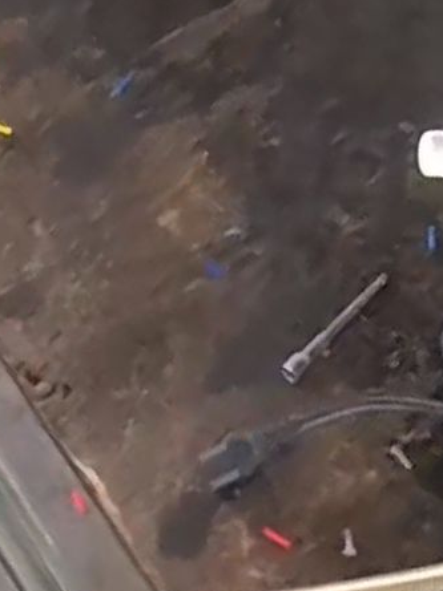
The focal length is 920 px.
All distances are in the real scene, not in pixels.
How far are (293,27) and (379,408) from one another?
304 millimetres

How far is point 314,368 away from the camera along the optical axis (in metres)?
0.600

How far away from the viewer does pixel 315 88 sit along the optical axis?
0.687 meters

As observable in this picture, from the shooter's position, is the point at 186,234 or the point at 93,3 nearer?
the point at 186,234

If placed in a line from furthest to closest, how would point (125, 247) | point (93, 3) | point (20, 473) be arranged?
1. point (93, 3)
2. point (125, 247)
3. point (20, 473)

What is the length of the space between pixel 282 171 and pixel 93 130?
14.0cm

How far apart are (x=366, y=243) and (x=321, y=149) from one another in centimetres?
8.0

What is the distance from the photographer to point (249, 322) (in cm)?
61.4

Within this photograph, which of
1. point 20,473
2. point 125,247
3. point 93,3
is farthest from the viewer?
point 93,3

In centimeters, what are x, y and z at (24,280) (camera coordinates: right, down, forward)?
(-13.3, -1.0, 61.4)

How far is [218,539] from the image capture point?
1.840 ft

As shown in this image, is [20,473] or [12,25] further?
[12,25]

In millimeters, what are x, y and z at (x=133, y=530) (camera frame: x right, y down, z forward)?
(-54, 142, 565)

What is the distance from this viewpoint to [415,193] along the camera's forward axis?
65.4 cm

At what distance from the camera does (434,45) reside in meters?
0.693

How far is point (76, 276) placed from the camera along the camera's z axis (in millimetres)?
620

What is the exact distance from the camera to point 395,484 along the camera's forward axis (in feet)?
1.932

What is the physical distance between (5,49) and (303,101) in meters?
0.228

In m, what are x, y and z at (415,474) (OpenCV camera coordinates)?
(0.120, 0.111, 0.594)

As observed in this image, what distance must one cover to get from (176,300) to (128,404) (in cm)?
7.8

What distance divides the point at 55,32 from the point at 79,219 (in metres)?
0.159

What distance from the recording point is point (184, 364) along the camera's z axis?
60.1 centimetres
